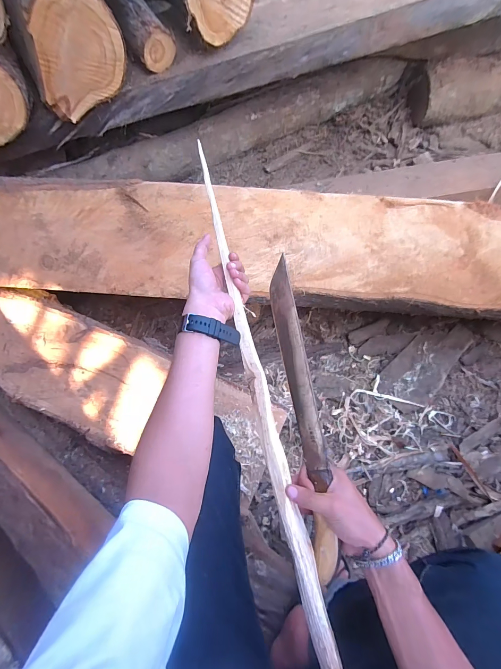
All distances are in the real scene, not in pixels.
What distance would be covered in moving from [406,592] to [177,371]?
1.140ft

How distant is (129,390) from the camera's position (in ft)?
2.462

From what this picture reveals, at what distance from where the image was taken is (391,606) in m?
0.329

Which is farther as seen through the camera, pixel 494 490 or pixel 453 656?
pixel 494 490

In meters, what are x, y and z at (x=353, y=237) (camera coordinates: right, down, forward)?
(0.247, -0.234, 0.761)

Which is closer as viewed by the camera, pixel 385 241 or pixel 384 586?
pixel 384 586

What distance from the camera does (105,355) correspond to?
770 millimetres

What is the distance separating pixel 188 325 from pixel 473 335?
3.272ft

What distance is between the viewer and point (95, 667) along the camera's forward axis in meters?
0.179

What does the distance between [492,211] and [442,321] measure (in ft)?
1.249

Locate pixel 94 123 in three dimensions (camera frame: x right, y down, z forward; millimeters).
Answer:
(-488, -653, 943)

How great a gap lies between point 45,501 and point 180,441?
0.492 metres

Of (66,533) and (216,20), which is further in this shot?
(216,20)

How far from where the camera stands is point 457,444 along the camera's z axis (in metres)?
0.872

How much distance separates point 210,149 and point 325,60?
0.474 metres

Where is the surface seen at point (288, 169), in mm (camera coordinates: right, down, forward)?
(150, -670, 1271)

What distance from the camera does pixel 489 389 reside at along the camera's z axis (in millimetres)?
942

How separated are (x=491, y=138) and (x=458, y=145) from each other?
120mm

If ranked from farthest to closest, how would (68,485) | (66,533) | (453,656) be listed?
(68,485) → (66,533) → (453,656)

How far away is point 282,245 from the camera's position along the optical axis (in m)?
0.758

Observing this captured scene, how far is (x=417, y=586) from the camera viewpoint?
331 millimetres

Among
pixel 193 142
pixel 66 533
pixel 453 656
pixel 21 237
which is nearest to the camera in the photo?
pixel 453 656

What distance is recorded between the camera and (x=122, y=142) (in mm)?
1286
